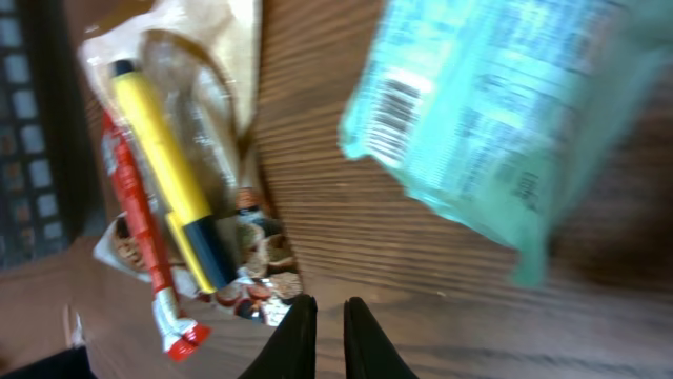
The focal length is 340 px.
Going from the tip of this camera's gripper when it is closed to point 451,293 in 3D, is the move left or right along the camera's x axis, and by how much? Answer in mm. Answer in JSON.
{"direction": "right", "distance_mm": 43}

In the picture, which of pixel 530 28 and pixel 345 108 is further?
pixel 345 108

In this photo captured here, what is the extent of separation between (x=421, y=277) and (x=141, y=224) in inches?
5.81

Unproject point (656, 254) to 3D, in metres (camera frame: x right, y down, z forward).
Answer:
(0.082, 0.017, 0.086)

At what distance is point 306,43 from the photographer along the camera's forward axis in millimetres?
152

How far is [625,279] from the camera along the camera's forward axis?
0.297 feet

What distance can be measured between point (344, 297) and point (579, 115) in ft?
0.379

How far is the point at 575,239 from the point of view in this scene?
0.096 metres

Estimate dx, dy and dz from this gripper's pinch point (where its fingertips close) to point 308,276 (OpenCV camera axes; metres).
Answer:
(-0.012, 0.010, 0.079)

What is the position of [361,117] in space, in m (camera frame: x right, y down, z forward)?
(0.009, -0.023, 0.113)

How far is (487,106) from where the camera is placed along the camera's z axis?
0.307 feet

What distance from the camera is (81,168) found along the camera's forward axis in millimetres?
385

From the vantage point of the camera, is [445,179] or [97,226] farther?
[97,226]

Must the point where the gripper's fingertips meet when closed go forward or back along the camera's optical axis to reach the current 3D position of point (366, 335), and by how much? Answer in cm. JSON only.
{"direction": "back", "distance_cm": 2.6}

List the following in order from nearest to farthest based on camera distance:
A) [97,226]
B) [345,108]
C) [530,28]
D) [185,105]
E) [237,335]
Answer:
[530,28], [345,108], [185,105], [237,335], [97,226]

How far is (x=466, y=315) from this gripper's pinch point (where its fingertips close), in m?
0.055

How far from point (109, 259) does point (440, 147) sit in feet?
0.724

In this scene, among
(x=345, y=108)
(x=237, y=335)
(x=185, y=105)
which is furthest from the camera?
(x=237, y=335)

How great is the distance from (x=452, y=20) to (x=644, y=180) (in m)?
0.064

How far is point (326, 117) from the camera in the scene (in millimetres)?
151

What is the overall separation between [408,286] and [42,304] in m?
0.713

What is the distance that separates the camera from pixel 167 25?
0.494 ft

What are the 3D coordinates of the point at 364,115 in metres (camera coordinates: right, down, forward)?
(0.010, -0.024, 0.111)

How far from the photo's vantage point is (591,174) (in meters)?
0.092

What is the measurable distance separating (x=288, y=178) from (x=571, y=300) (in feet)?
0.407

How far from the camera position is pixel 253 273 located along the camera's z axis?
0.173 metres
